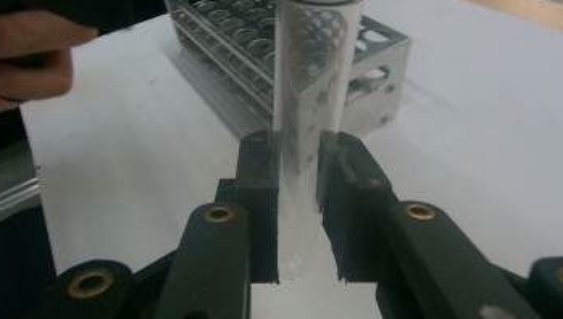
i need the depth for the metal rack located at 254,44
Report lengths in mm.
Maybe 261 mm.
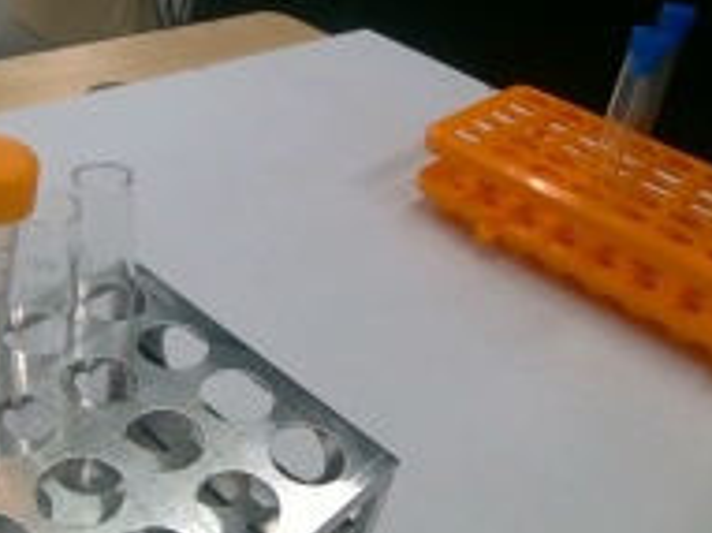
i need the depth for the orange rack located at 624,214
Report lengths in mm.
Maybe 401 mm.
